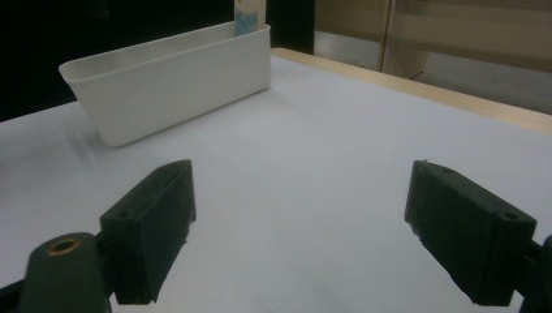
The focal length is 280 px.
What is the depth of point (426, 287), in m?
0.19
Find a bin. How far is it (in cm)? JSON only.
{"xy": [169, 78], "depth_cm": 35.7}
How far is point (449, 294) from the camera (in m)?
0.18
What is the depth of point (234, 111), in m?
0.42
